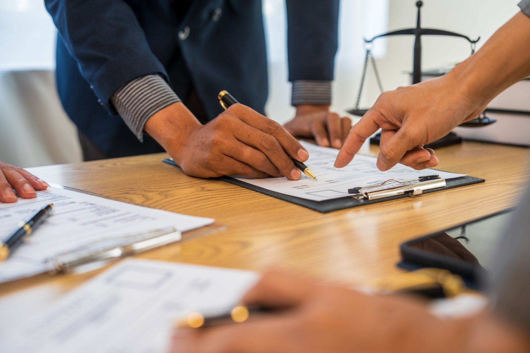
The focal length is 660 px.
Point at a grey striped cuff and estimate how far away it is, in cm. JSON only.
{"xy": [142, 101], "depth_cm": 85.3}
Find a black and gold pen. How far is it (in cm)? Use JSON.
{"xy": [225, 317], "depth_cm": 42.1}
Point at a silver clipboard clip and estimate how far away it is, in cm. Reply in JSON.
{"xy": [398, 188], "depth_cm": 66.6}
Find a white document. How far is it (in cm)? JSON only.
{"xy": [338, 177], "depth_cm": 73.2}
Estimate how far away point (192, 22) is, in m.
1.03
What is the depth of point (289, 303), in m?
0.43
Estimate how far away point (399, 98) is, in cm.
68.6
